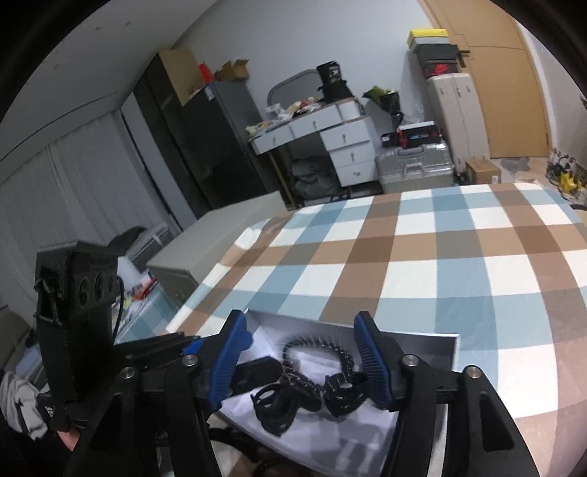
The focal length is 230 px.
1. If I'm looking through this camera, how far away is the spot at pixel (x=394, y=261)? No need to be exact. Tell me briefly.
The spot at pixel (x=394, y=261) sits about 28 centimetres away.
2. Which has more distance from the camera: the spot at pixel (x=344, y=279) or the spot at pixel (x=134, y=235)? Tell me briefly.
I think the spot at pixel (x=134, y=235).
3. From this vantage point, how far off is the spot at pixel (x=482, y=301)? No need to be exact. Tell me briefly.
Around 16 centimetres.
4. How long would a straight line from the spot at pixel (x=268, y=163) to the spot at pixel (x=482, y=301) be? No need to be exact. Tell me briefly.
About 209 centimetres, straight-line.
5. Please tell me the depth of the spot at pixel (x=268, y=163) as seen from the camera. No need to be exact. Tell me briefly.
The spot at pixel (x=268, y=163) sits about 206 centimetres away.
